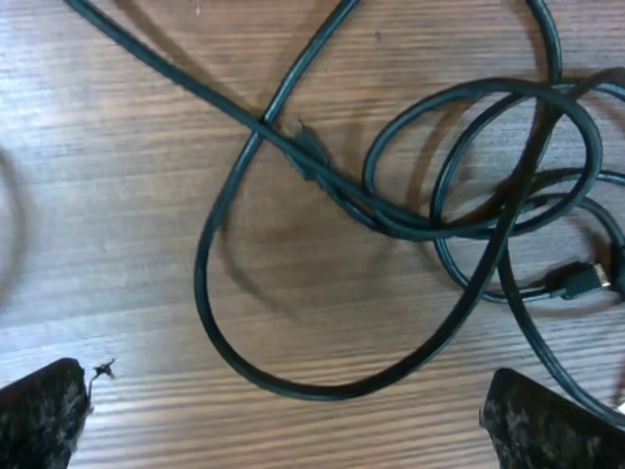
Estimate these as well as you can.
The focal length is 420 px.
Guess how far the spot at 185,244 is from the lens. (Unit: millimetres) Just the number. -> 199
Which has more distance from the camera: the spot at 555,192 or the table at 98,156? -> spot at 555,192
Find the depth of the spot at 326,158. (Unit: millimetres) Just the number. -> 196
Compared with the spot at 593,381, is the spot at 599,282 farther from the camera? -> No
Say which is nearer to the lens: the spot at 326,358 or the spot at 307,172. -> spot at 307,172
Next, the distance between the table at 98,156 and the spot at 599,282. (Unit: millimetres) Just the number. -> 266
